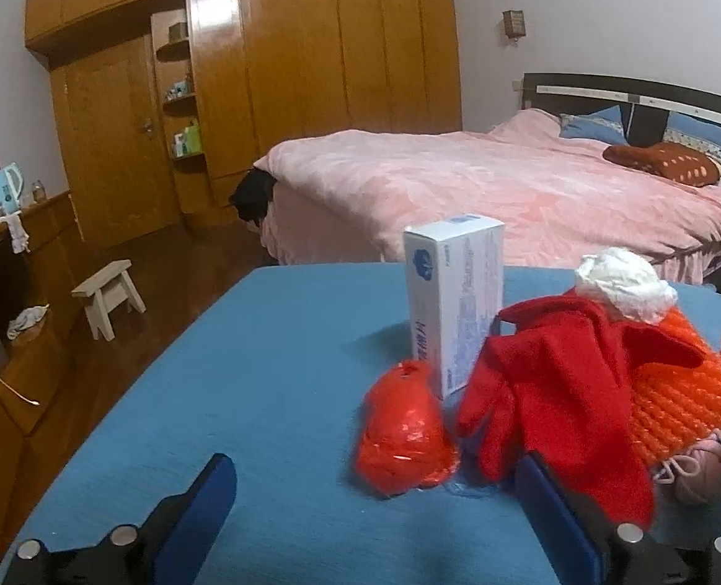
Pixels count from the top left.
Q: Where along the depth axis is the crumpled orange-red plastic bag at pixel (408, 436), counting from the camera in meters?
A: 0.16
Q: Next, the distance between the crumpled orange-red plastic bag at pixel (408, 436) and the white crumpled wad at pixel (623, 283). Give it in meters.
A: 0.14
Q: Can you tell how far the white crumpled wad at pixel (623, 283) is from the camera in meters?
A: 0.16
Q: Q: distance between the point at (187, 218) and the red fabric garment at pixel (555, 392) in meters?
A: 3.21
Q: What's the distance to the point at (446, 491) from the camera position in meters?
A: 0.17
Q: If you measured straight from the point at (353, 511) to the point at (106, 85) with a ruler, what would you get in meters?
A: 3.70
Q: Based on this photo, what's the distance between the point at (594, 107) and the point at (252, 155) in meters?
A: 2.47
